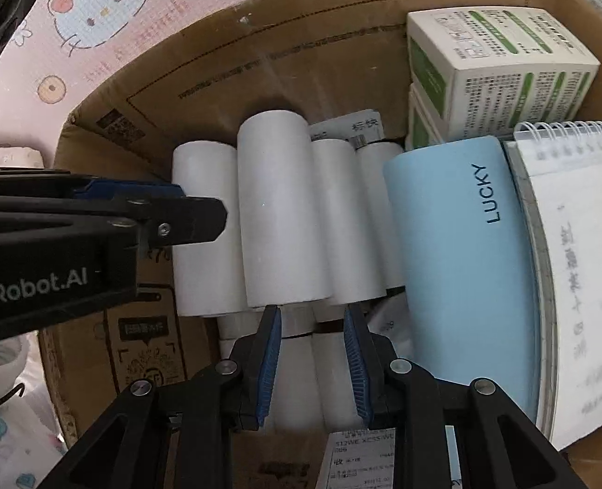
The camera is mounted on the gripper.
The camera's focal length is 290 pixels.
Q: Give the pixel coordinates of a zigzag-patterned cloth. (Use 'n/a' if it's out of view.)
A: n/a
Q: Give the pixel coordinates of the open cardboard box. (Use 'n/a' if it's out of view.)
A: (261, 63)
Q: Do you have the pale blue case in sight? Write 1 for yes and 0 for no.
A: 1
